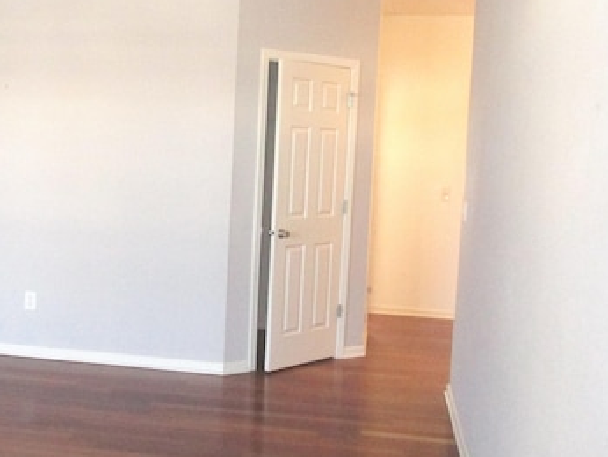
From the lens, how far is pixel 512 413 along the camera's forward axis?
2.57 meters

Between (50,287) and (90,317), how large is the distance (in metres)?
0.35

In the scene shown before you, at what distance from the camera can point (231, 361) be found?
497cm

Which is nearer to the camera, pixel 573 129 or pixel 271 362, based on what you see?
pixel 573 129

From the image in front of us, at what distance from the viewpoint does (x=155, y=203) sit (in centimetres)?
489

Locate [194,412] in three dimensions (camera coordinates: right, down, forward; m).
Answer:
(-0.62, 1.04, 4.19)

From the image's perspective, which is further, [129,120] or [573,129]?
[129,120]

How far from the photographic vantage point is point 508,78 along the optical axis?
3.04 meters

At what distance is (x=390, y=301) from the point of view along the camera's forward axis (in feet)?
24.2

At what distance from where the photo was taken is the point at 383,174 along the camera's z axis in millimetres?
7304

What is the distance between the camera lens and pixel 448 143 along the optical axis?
724 cm

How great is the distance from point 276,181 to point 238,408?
1.51 m

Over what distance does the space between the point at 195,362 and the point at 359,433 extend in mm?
1369

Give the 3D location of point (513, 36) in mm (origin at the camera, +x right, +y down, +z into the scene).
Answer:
(802, -743, 2977)

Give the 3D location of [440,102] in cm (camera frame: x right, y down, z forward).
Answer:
(127, -119, 723)

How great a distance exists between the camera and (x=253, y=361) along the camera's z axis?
5.10 m

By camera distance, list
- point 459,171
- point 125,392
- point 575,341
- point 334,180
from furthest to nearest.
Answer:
point 459,171 → point 334,180 → point 125,392 → point 575,341

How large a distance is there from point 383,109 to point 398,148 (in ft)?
1.30

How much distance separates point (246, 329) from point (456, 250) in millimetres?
2924

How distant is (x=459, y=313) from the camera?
4413 mm

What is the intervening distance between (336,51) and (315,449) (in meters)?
2.75

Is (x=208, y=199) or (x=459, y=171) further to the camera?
(x=459, y=171)

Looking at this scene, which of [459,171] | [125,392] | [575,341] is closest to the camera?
[575,341]
